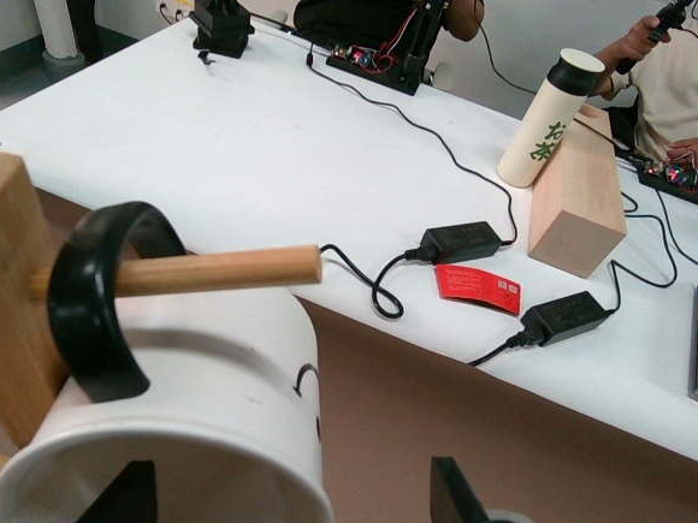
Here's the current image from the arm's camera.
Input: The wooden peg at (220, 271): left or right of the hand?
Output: left
